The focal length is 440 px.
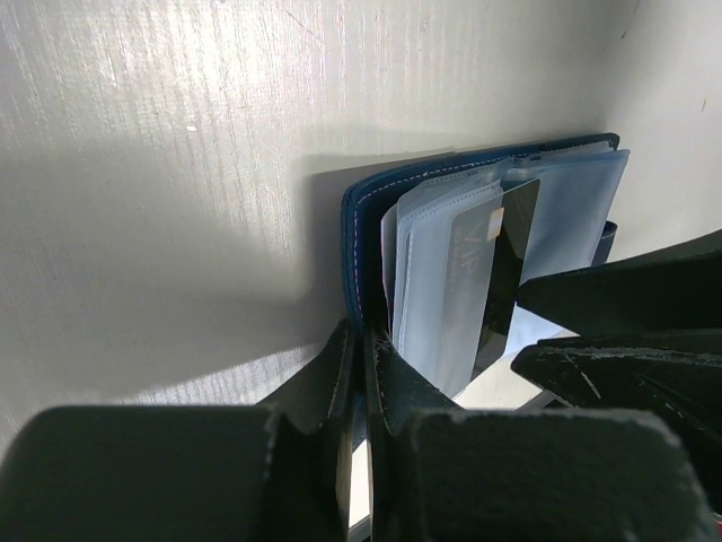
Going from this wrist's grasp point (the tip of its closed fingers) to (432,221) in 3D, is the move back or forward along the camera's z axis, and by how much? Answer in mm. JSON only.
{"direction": "back", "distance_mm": 28}

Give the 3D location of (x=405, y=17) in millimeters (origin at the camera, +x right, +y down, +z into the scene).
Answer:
(6, -64, 107)

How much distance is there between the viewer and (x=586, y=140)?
0.176 m

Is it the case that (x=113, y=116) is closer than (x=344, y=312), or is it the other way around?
(x=113, y=116)

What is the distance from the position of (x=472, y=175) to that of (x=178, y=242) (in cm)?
8.8

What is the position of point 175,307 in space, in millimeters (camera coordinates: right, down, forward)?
(-50, 7, 107)

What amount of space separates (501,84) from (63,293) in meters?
0.133

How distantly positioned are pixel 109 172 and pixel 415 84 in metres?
0.079

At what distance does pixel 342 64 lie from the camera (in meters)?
0.103

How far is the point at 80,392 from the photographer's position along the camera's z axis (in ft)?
0.334

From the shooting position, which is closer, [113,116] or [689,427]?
[113,116]

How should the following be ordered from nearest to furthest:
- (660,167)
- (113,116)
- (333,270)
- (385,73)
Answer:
(113,116) → (385,73) → (333,270) → (660,167)

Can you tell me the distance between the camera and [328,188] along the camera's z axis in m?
0.117

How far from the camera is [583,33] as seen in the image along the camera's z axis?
0.148 meters

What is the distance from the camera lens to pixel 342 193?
12.1cm

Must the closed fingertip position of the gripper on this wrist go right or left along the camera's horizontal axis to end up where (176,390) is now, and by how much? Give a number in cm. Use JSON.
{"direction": "left", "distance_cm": 5.4}

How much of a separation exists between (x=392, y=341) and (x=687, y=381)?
0.276ft

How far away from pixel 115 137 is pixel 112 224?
0.018 m

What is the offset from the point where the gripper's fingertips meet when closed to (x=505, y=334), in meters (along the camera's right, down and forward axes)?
(0.057, 0.008, 0.041)

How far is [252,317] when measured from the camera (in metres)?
0.122

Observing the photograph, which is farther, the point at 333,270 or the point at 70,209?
the point at 333,270

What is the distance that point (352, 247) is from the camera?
121 mm

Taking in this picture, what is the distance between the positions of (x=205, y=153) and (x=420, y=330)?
0.083m

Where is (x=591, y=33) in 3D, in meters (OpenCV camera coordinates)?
(0.073, -0.085, 0.151)

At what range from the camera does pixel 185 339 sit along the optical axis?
0.367ft

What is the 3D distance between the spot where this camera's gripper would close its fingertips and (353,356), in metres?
0.038

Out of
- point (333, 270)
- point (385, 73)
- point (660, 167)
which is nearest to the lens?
point (385, 73)
